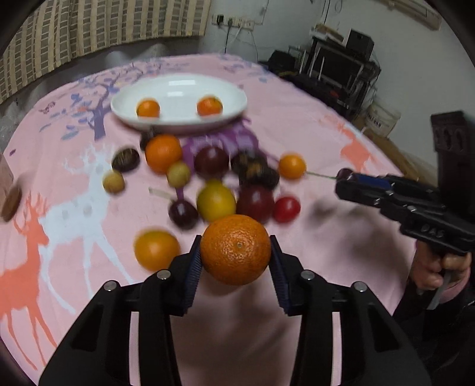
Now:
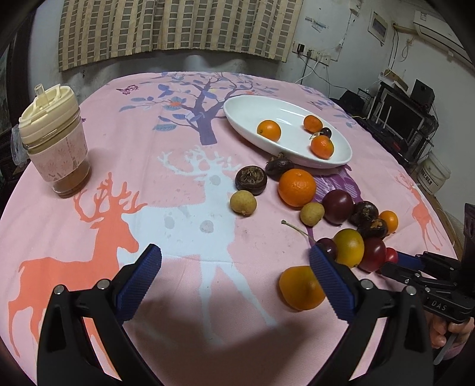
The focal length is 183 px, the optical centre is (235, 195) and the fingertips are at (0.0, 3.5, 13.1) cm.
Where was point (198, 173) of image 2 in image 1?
[87, 167]
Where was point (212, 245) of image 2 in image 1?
[91, 225]
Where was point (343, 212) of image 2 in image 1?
[214, 165]
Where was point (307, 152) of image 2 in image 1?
[193, 117]
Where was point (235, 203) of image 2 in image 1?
[104, 185]
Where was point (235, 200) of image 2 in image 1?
[103, 182]
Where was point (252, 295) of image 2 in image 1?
[118, 260]
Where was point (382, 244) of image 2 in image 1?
[266, 191]
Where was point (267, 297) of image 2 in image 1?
[129, 259]
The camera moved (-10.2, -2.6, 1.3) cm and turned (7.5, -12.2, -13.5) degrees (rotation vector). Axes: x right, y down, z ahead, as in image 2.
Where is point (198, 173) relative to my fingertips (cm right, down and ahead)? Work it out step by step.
In image 1: (87, 167)
Lens distortion: too large to triangulate
Depth ≈ 21.8 cm
Right of the camera = (x − centre x) × depth / focal length = (198 − 235) × 21.8 / 183 = -4.4 cm
Down from the camera = (y − centre y) × depth / focal length = (173 − 195) × 21.8 / 183 = -2.6 cm
From the fingertips = (right, down, depth) − fingertips = (-4.4, -2.6, 21.8) − (0.0, 3.5, 13.1) = (-4.4, -6.1, 8.7) cm
Between the fingers? no
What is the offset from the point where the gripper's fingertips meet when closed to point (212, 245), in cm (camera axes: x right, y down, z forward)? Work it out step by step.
In image 1: (91, 225)
Lens distortion: too large to triangulate
Depth ≈ 15.9 cm
Right of the camera = (x − centre x) × depth / focal length = (212 − 235) × 15.9 / 183 = -2.0 cm
Down from the camera = (y − centre y) × depth / focal length = (245 − 195) × 15.9 / 183 = 4.3 cm
From the fingertips = (right, down, depth) − fingertips = (-2.0, 4.3, 15.9) − (0.0, 3.5, 13.1) = (-2.0, 0.8, 2.8) cm
Between the fingers? no
